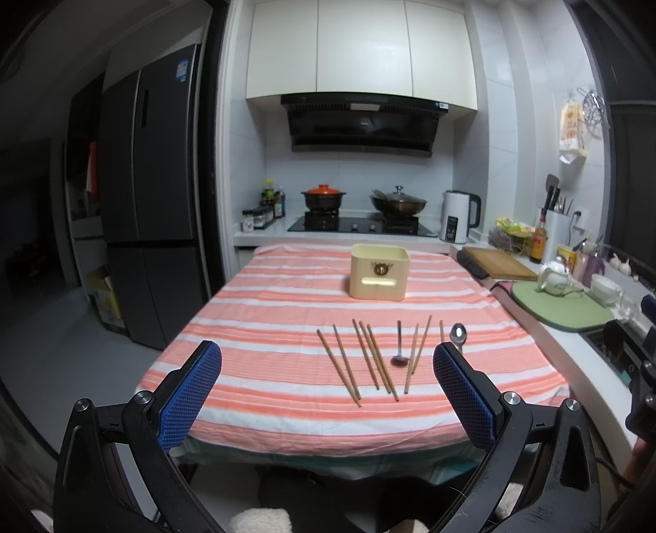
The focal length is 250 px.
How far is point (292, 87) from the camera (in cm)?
106.1
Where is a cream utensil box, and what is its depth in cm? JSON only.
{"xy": [379, 276], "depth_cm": 68.5}
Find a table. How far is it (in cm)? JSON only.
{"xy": [267, 323], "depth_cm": 59.0}
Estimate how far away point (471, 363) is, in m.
0.43
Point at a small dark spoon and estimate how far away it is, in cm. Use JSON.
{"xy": [399, 349], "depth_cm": 50.3}
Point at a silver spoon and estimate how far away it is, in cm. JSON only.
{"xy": [457, 334], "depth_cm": 51.5}
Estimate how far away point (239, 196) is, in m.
1.21
